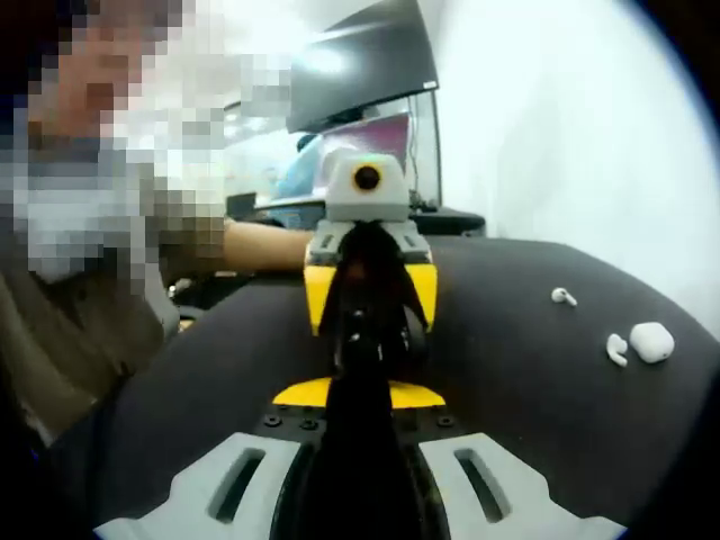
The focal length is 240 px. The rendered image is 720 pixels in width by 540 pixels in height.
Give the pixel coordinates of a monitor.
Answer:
(360, 61)

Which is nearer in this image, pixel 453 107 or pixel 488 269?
pixel 488 269

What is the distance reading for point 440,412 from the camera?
7.5 centimetres

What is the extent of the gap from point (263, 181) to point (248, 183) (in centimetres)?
22.6

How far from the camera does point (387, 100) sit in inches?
20.20

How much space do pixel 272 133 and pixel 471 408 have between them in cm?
283.3

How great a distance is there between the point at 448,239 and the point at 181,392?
578 millimetres

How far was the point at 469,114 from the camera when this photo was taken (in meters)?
1.104

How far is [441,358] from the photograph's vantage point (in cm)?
14.4

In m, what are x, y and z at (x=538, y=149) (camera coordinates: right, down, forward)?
(0.596, -0.408, 0.548)

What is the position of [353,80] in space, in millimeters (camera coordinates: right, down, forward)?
(-19, -564, 536)

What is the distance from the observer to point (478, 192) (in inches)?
47.16

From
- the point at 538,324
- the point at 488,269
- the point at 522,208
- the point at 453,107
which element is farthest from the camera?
the point at 453,107

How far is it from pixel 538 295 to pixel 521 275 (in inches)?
2.97

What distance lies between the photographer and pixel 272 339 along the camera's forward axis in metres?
0.174

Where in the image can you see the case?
(650,341)

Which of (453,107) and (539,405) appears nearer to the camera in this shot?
(539,405)

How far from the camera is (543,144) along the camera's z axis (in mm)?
508

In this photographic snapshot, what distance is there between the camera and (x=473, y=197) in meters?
1.310
